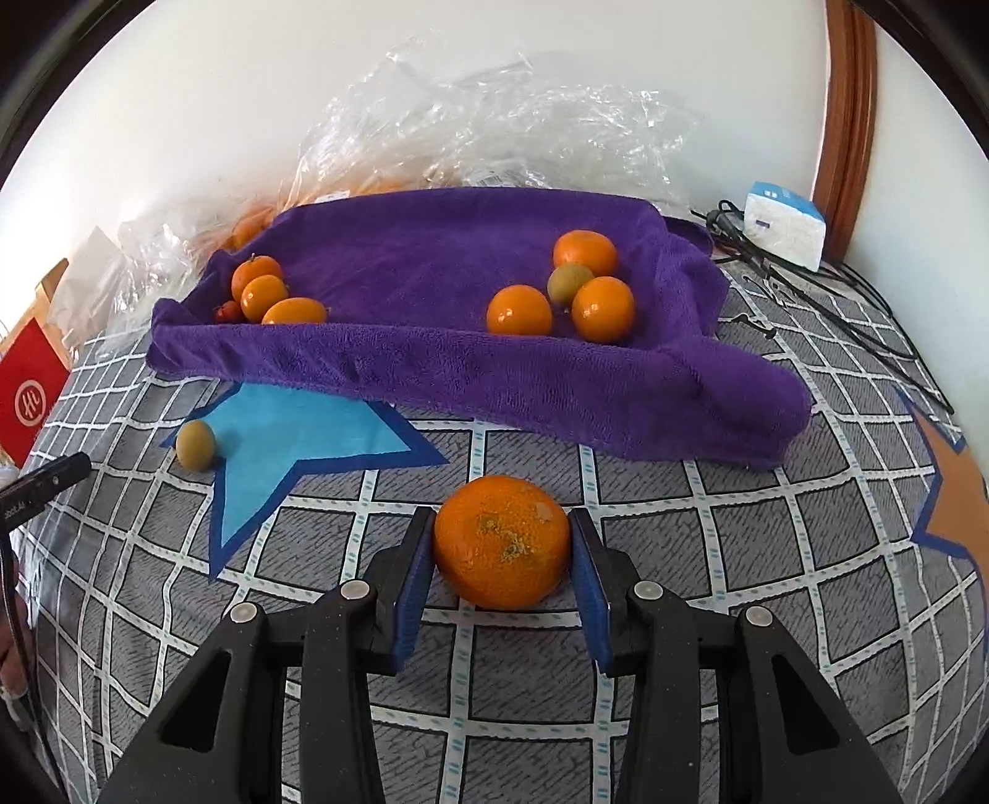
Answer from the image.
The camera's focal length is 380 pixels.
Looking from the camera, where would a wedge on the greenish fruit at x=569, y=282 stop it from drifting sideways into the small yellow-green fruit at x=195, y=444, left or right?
left
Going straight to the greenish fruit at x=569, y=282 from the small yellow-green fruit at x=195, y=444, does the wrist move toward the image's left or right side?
right
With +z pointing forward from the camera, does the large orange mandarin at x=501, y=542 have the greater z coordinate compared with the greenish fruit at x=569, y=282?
no
